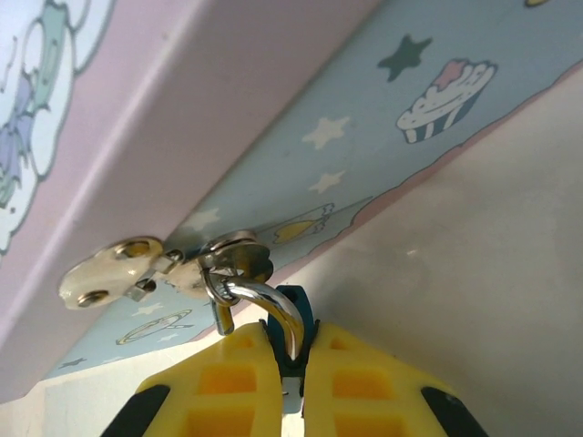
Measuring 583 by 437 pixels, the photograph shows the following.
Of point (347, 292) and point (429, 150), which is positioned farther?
point (347, 292)

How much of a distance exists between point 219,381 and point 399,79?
0.206ft

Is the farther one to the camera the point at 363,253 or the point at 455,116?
the point at 363,253

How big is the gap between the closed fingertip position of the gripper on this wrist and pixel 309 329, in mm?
13

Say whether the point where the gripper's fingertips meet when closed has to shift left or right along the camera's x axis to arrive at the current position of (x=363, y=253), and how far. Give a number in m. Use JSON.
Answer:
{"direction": "right", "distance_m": 0.019}

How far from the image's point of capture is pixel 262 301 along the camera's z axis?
73 mm

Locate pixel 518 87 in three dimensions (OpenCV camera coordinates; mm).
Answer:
(42, -24, 65)

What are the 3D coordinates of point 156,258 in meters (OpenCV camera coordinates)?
(-0.024, 0.007, 0.065)

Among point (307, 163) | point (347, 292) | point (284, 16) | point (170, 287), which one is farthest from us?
point (347, 292)

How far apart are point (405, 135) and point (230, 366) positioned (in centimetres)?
5.6

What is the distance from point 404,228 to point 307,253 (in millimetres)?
27

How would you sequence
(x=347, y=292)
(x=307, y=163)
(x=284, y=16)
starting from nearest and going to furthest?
(x=284, y=16), (x=307, y=163), (x=347, y=292)

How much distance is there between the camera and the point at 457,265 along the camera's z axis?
3.25 inches

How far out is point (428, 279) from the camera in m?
0.087

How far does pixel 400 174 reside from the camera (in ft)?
0.256

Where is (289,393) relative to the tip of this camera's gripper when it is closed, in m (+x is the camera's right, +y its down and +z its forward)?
(-0.001, 0.008, -0.010)

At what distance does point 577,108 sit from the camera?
69 mm

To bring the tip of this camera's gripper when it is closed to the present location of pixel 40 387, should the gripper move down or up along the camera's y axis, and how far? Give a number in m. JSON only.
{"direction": "down", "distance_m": 0.102}

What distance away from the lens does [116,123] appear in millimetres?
41

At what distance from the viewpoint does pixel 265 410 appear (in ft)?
0.187

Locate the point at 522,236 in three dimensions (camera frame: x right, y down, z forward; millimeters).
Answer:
(49, 4, 74)

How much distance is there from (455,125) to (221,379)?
0.067m

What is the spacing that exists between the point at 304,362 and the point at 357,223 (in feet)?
0.125

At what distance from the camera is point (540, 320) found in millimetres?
72

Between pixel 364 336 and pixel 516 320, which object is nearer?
pixel 516 320

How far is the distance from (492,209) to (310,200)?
4.1 centimetres

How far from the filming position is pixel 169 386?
64 millimetres
